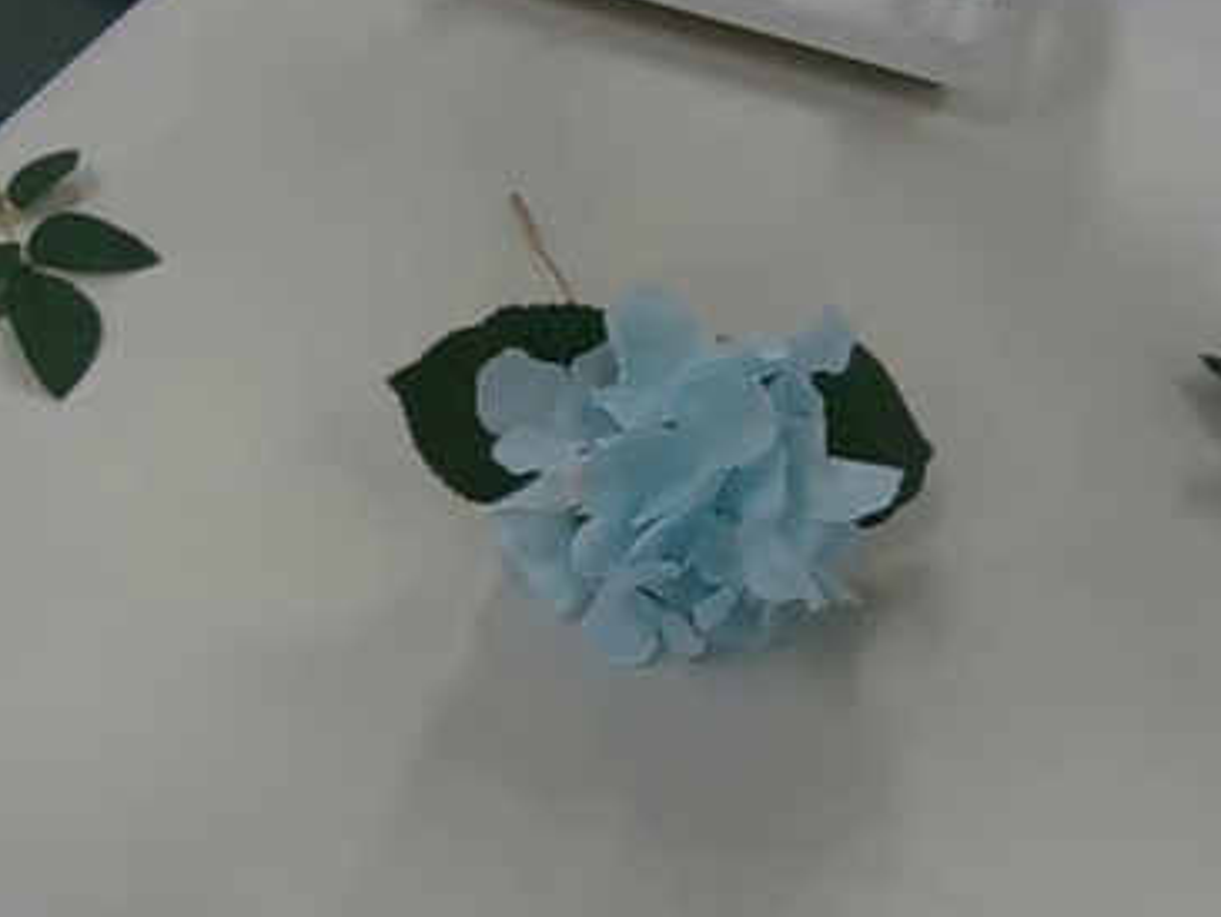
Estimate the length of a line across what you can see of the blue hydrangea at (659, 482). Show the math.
Real size ≈ 12.8 cm
Edges: (498, 540), (826, 423)
Apparent size = sqrt((826 - 498)^2 + (540 - 423)^2) = 348 px
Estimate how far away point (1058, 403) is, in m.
0.612
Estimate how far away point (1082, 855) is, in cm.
46.7
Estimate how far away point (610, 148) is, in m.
0.698
